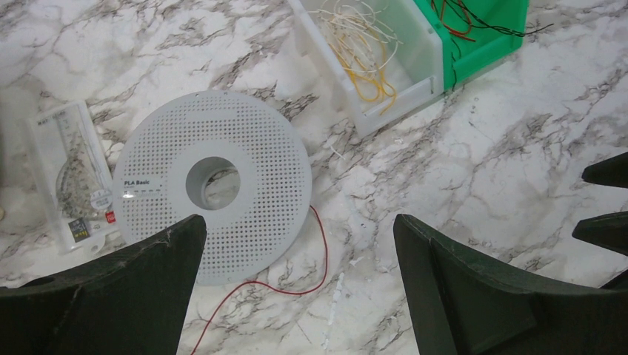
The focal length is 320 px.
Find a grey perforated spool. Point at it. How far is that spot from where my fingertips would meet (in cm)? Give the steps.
Where the fingertips would meet: pixel (301, 221), depth ≈ 14.9 cm
Grey perforated spool: pixel (221, 126), depth ≈ 33.2 cm
Ahead = object depth − fingertip depth = 33.2 − 14.9 = 18.3 cm
Right of the fingertips ≈ -9.2 cm
Down from the fingertips ≈ -7.6 cm
Straight-line distance = √(ahead² + right² + down²) = √(18.3² + (-9.2)² + (-7.6)²) = 21.8 cm
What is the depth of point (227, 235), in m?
0.311
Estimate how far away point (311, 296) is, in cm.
37.0
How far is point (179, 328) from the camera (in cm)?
11.9
